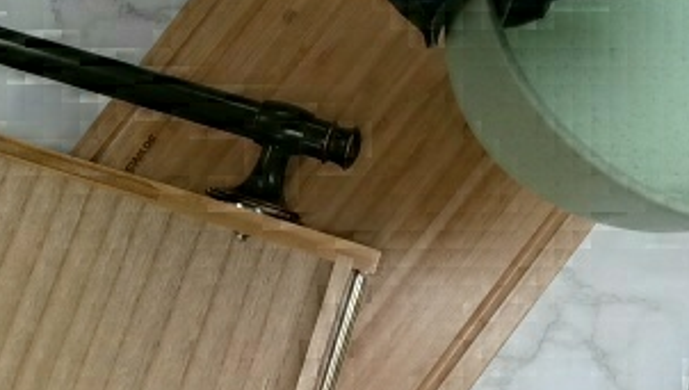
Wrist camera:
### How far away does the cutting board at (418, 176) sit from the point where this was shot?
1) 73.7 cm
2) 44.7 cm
2

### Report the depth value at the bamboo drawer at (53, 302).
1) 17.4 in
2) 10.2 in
1

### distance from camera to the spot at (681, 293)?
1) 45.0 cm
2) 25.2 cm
1

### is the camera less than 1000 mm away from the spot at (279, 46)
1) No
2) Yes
2

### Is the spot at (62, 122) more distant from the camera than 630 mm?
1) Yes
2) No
2

